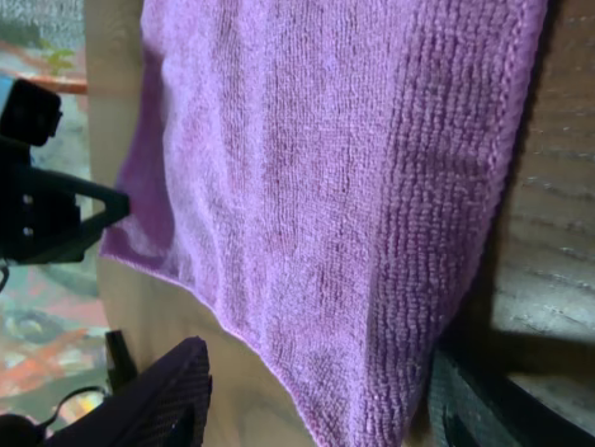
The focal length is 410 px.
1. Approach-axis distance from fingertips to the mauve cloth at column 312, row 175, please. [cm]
5.3 centimeters.
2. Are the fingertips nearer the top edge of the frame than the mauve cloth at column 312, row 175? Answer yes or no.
No.
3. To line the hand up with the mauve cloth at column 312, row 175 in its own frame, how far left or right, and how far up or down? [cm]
Left 0.1 centimeters, up 2.8 centimeters.
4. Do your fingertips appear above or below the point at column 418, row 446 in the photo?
Above.
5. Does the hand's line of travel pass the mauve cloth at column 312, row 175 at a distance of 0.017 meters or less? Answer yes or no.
No.
